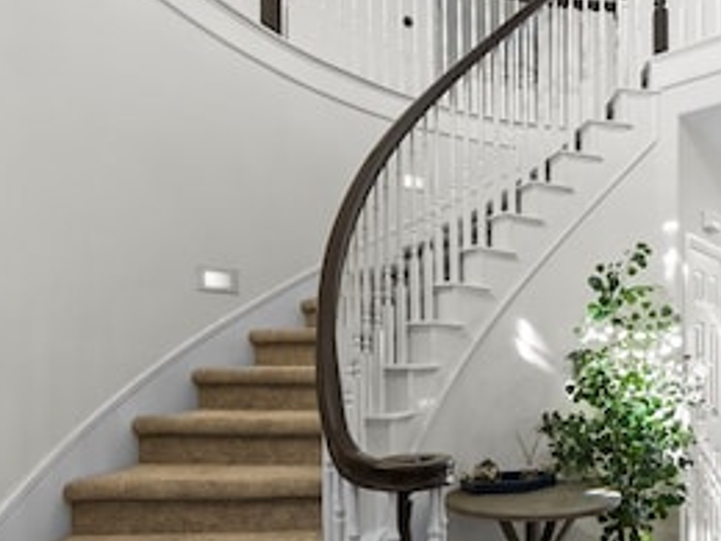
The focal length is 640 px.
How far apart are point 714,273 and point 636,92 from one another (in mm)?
1208

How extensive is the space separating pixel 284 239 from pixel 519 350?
58.1 inches

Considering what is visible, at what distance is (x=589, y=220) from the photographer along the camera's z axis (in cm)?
348

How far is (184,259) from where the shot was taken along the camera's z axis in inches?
131

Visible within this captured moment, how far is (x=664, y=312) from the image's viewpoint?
303 centimetres

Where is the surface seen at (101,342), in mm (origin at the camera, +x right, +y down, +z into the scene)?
(-923, 316, 2846)

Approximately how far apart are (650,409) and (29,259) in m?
2.48

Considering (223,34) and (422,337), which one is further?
(223,34)

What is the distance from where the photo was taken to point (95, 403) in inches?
109

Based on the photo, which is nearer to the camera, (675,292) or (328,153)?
(675,292)

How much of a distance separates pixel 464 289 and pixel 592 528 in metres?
1.54

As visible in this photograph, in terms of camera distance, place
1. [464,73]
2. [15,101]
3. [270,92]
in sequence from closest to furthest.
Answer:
[15,101]
[464,73]
[270,92]

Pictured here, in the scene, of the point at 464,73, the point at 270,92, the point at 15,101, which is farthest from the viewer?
the point at 270,92

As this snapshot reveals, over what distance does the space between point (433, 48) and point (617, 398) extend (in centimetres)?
296

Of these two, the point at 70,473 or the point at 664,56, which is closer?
the point at 70,473

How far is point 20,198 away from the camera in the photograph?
248 centimetres

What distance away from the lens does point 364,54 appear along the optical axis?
4.47 m

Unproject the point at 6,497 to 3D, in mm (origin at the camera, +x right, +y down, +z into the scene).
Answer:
(-1020, 727, 2260)

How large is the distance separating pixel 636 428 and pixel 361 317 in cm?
138

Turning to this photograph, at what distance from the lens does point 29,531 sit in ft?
7.60

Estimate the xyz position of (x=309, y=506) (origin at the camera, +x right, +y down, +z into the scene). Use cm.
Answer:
(-15, 84, 229)

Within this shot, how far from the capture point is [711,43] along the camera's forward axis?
3.30m

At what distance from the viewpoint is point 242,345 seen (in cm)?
361
